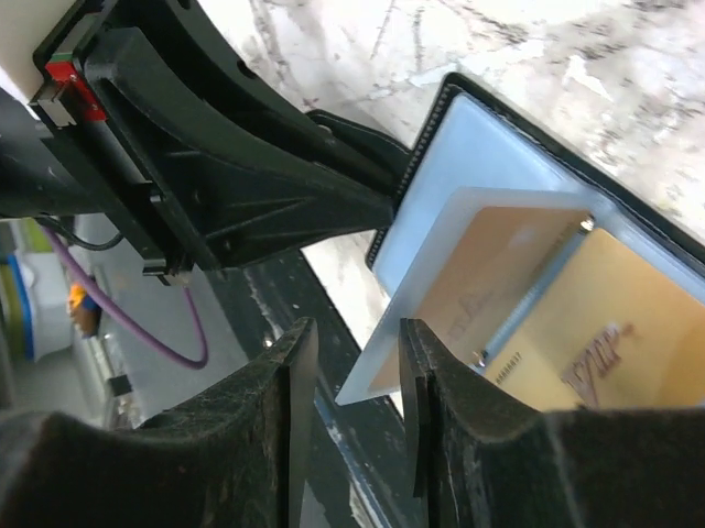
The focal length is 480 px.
Query: Pushing the tan credit card at (619, 345) from its left side in the image, would it travel toward the middle or the edge of the photo?
A) the middle
B) the edge
Result: B
Query: Would the card holder at (483, 149) get closer to the centre if the camera's view shifted right?
A) no
B) yes
Result: B
Query: Were the tan credit card at (619, 345) dragged directly away from the gripper, would it drift right or left in this view?
A) left
B) right
Result: B
Query: If I pad the canvas so the card holder at (483, 149) ends up centred, which side needs no padding, right or left?
A) left
B) right
Result: A
